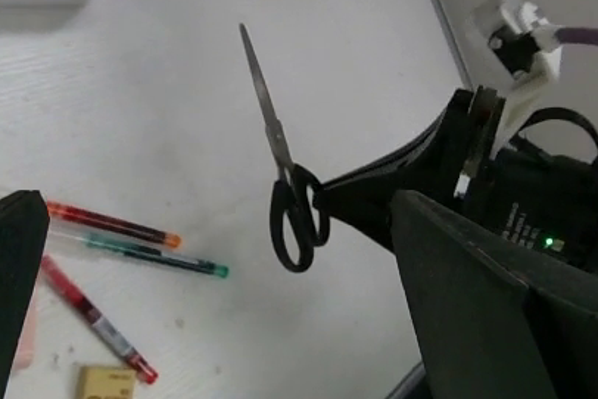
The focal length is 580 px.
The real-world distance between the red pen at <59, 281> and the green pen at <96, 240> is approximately 3 centimeters.
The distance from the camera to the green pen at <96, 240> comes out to 37 centimeters.
